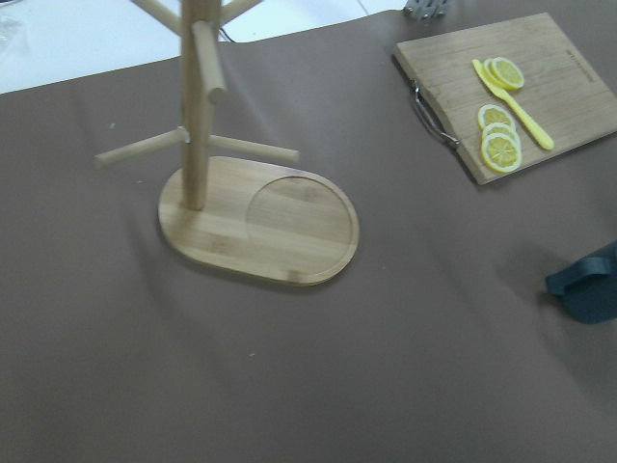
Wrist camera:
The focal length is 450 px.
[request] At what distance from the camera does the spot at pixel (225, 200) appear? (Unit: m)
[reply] 0.486 meters
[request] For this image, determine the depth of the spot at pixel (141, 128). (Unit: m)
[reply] 0.510 meters
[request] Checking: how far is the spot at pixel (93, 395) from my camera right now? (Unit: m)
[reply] 0.387 meters
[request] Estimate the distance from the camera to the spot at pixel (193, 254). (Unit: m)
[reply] 0.452 meters
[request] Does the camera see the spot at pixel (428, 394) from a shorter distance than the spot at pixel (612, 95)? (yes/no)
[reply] Yes
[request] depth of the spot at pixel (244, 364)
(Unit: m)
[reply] 0.427 meters
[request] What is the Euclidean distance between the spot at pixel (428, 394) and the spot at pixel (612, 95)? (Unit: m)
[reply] 0.589 meters
